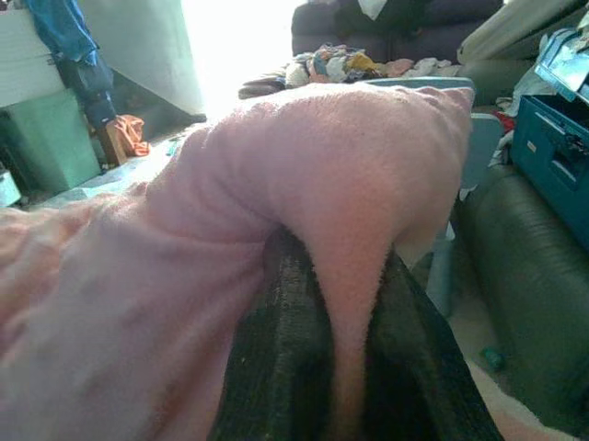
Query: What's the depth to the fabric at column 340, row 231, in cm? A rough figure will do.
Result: 7 cm
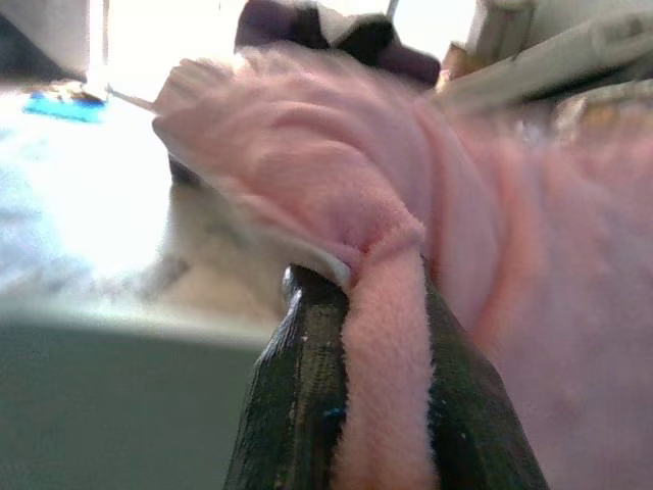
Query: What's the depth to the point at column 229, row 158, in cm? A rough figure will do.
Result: 10 cm
